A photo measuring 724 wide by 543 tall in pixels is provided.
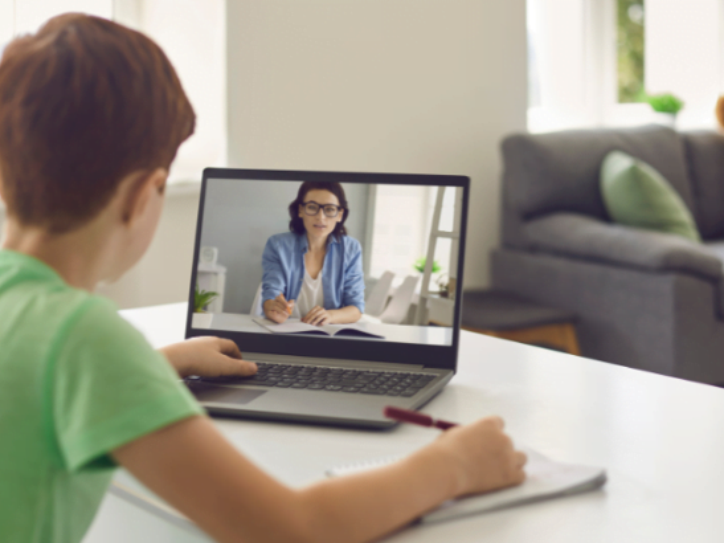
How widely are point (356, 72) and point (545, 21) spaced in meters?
1.41

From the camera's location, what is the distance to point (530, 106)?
3.87m

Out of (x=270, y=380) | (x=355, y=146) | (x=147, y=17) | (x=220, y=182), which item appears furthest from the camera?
(x=355, y=146)

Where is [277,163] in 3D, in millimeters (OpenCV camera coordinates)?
(-304, -388, 2830)

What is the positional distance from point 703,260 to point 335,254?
77.9 inches

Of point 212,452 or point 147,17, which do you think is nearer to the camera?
point 212,452

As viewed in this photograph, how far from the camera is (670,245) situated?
257 centimetres

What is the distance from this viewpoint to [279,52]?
279 centimetres

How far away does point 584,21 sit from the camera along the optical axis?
4.00m

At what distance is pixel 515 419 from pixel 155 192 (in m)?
0.44

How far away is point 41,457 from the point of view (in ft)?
1.61

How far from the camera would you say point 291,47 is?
2.82m

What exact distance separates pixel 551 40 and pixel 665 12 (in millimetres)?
868

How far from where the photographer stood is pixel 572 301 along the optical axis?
2.92 metres

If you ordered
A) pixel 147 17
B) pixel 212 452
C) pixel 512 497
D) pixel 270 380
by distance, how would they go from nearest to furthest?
1. pixel 212 452
2. pixel 512 497
3. pixel 270 380
4. pixel 147 17

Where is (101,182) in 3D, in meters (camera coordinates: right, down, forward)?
(-0.17, -0.06, 0.52)

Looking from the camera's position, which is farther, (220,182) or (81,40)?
(220,182)

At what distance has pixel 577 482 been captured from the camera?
617mm

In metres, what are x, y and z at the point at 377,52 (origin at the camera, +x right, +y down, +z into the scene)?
(0.06, -0.85, 3.06)

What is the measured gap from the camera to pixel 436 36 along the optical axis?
324 cm

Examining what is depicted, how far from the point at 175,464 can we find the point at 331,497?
0.36ft

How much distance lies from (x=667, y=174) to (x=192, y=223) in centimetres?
206

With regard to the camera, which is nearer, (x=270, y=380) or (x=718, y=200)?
(x=270, y=380)
